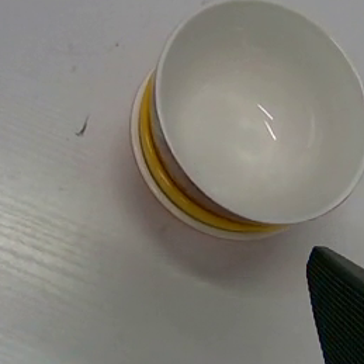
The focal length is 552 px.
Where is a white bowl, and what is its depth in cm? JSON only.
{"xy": [260, 117], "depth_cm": 31.4}
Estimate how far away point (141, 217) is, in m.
0.338
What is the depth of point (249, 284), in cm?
34.4
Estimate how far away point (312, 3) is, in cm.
41.0
